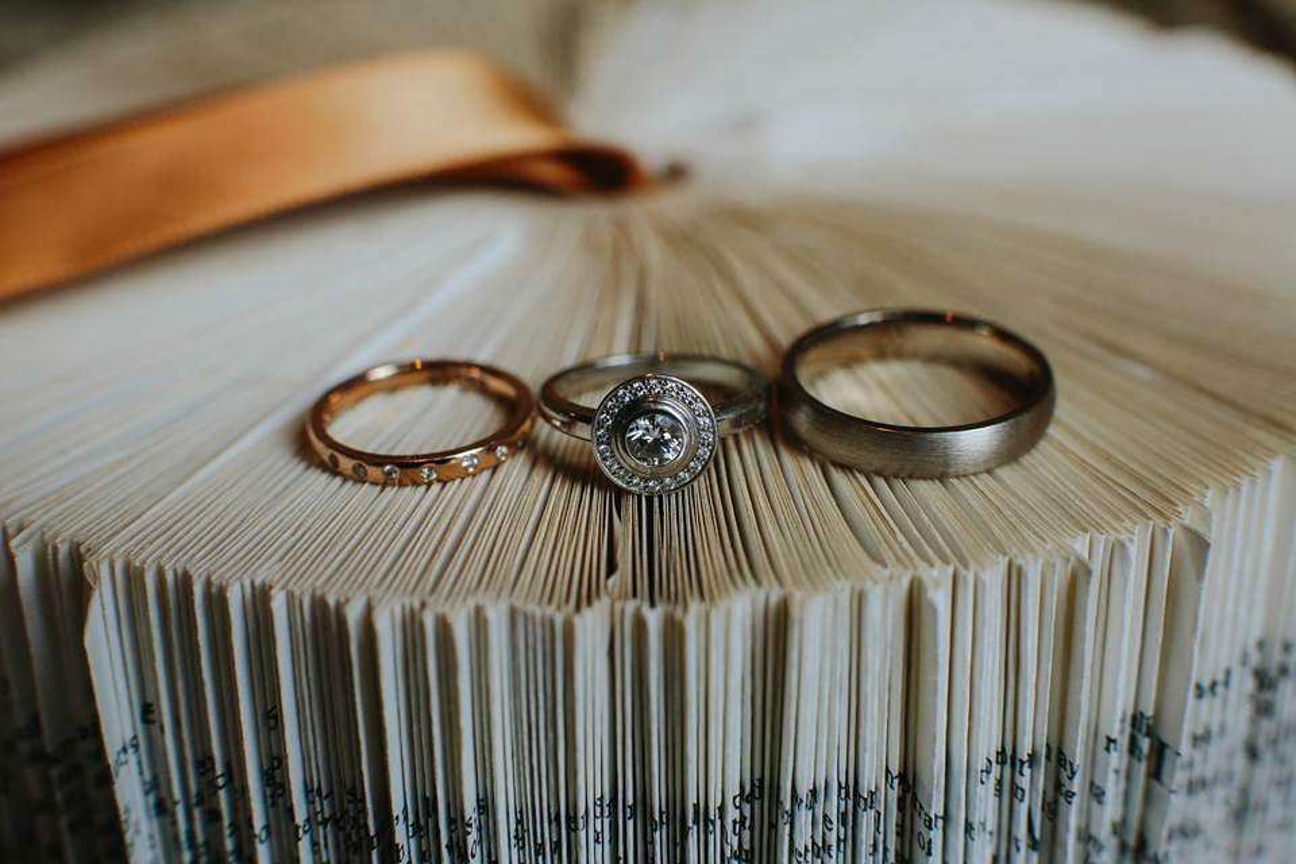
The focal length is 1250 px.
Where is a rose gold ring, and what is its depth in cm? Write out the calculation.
Position in the image: (431, 461)
Edges: (307, 436), (533, 409)
Apparent size = √((533 − 307)² + (436 − 409)²) = 228 px
Real size ≈ 1.9 cm
Distance = focal length × real size / apparent size = 1250 × 1.9 / 228 = 10.4 cm
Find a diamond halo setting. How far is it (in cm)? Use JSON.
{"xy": [654, 434], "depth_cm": 9.6}
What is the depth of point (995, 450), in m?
0.101
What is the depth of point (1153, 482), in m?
0.098
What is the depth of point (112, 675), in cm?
9.9
